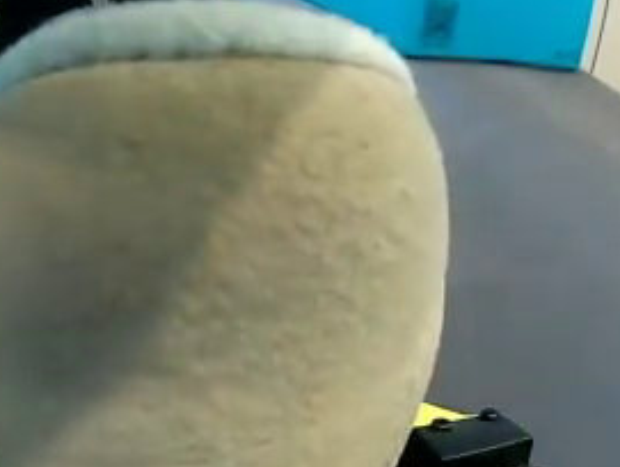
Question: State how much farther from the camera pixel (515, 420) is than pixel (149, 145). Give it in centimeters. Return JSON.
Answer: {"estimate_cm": 10.0}

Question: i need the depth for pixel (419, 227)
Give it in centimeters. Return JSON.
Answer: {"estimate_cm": 5.9}

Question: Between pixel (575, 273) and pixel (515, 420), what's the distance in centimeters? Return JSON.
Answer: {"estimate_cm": 9.9}

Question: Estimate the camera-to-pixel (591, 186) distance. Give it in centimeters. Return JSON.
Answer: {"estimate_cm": 28.9}

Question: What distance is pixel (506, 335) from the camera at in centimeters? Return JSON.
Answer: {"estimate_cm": 17.7}

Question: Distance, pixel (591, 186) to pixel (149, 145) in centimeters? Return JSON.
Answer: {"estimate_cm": 32.3}

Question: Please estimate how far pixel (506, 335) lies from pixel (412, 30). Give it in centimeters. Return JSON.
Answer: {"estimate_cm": 33.0}

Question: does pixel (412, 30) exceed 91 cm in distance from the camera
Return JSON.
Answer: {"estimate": false}

